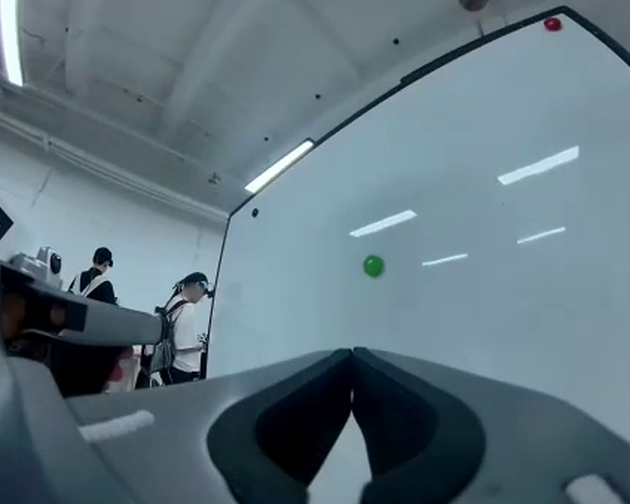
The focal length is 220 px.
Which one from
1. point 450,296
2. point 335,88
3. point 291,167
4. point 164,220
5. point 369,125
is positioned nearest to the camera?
point 450,296

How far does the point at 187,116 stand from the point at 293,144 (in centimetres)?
149.8

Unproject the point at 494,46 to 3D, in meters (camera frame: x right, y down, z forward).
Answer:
(0.280, -0.337, 0.208)

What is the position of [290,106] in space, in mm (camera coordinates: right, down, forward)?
(-347, -1762, 2446)

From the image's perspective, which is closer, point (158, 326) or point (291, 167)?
point (158, 326)

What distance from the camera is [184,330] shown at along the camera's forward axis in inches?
52.97

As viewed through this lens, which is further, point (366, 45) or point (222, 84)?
point (222, 84)

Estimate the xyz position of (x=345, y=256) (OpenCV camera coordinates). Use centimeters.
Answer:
(4.9, 0.7, 35.8)

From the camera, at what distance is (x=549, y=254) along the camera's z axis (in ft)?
0.475

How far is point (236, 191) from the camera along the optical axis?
3509mm

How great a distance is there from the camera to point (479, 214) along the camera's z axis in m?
0.209

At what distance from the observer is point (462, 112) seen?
24.4 centimetres

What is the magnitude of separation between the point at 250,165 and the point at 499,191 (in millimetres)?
3753

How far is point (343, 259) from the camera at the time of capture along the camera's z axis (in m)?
0.360

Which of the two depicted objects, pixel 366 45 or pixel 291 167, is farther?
pixel 366 45

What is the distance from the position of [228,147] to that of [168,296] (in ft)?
7.466

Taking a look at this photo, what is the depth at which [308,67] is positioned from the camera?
1.968 meters

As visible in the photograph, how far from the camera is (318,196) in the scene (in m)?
0.462

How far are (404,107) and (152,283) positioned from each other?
137.85 inches

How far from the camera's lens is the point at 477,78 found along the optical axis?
0.751 feet

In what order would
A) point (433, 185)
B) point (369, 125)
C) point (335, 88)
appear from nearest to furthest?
point (433, 185) → point (369, 125) → point (335, 88)

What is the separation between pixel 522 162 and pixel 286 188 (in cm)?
52.6

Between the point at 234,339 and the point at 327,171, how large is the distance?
1.683 ft
